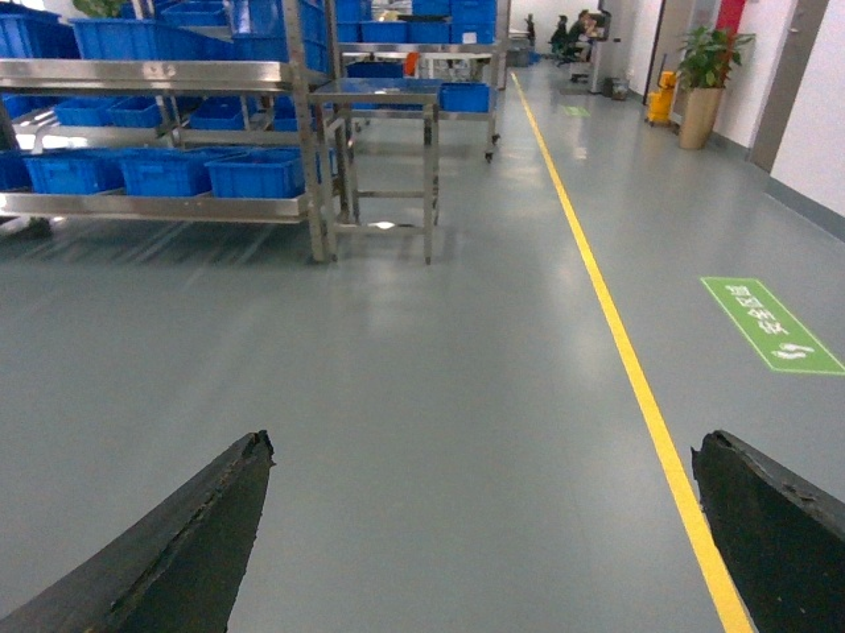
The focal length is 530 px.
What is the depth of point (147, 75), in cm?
206.2
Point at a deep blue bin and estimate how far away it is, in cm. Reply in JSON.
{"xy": [266, 172], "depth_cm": 227.9}
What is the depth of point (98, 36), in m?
2.08
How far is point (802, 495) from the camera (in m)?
0.08
